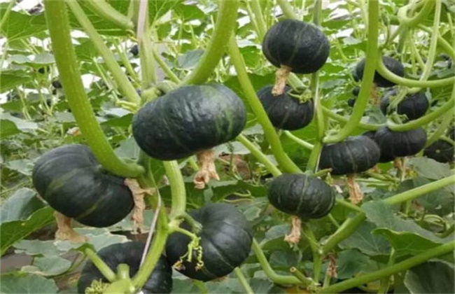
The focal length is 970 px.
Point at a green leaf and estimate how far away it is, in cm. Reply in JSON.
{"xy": [394, 221], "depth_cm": 169.1}
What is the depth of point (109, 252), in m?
1.38
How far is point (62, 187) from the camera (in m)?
1.31
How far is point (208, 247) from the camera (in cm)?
139.2
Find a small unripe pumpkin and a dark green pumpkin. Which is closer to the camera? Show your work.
Small unripe pumpkin: at (213, 242), depth ≈ 139.9 cm
Dark green pumpkin: at (188, 122), depth ≈ 122.4 cm
Comparison: 122.4 < 139.9
Answer: dark green pumpkin
